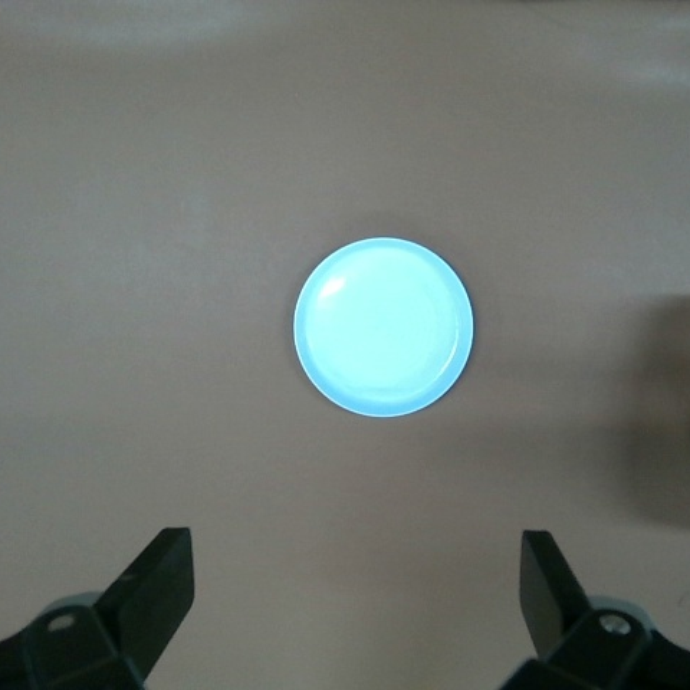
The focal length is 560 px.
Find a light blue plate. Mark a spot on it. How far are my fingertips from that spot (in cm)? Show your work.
Where the fingertips would meet: pixel (356, 561), depth ≈ 16.4 cm
Light blue plate: pixel (384, 312), depth ≈ 59.0 cm
Ahead = object depth - fingertip depth = 59.0 - 16.4 = 42.6 cm
Right of the fingertips ≈ 0.3 cm
Down from the fingertips ≈ -10.3 cm
Total distance = √(ahead² + right² + down²) = √(42.6² + 0.3² + (-10.3)²) = 43.8 cm
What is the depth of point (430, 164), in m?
0.583
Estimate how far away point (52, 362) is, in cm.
59.7
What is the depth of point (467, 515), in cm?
61.3
